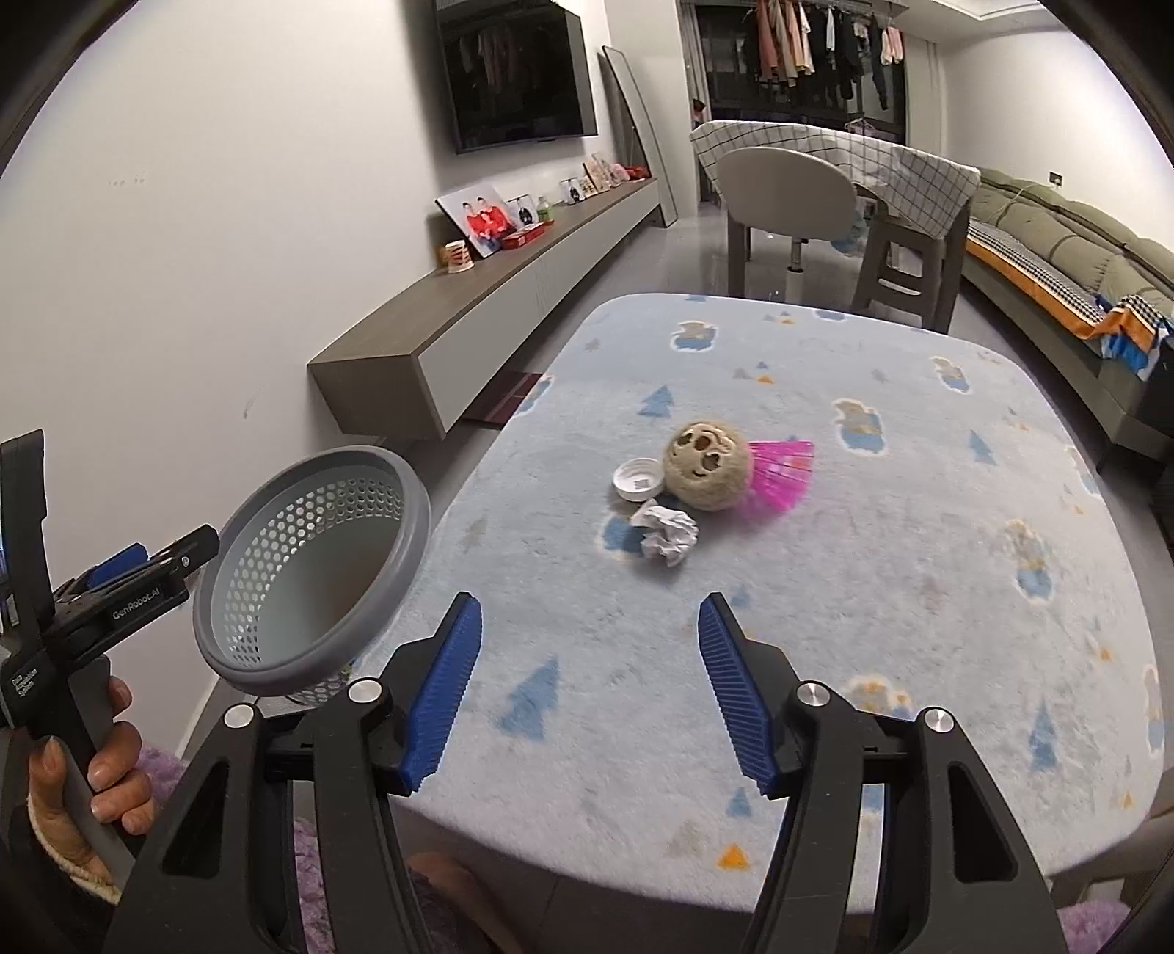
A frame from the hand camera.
The round beige plush sloth ball is where the light blue patterned table cover seen at [952, 564] has to end up. Which way does it move, left or right?

left

In terms of width, is the round beige plush sloth ball smaller than 9.6 cm? True or false?

true

